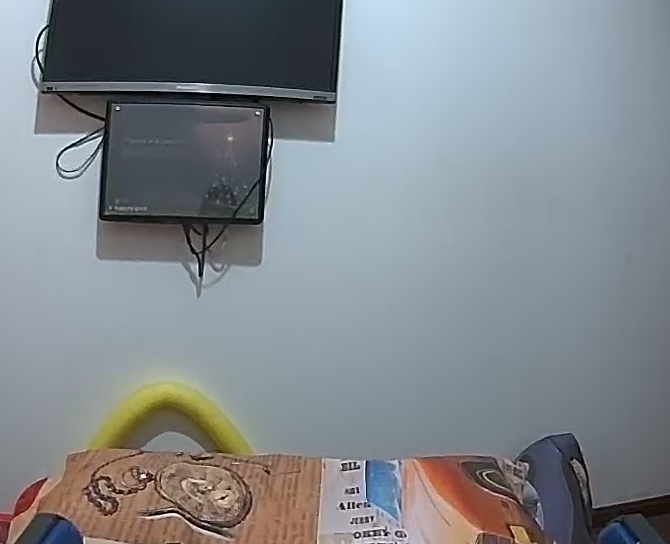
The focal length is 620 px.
| direct distance the surface at <389, 329>–the surface at <542, 497> (m) | 0.63 |
| camera-to-surface at <389, 329> distance (m) | 1.63 |
| range to the surface at <386, 161> (m) | 1.60 |
| farther item, the surface at <542, 497> vs the surface at <585, 284> | surface at <585, 284> |
| the surface at <386, 161>–the surface at <289, 171> distance (m) | 0.26 |
| depth to the surface at <332, 64> (m) | 1.47 |
| dist the surface at <332, 64> to the surface at <380, 289> (m) | 0.59 |
| the surface at <289, 171> camera range (m) | 1.54 |
